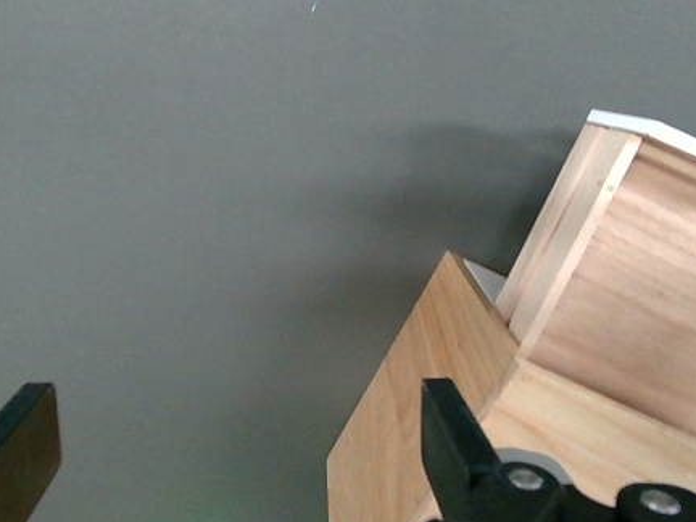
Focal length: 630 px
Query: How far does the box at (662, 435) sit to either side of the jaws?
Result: right: 24.7 centimeters
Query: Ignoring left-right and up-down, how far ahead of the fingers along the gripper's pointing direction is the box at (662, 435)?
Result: ~21.2 centimeters
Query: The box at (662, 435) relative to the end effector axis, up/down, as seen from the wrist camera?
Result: down: 11.2 centimeters
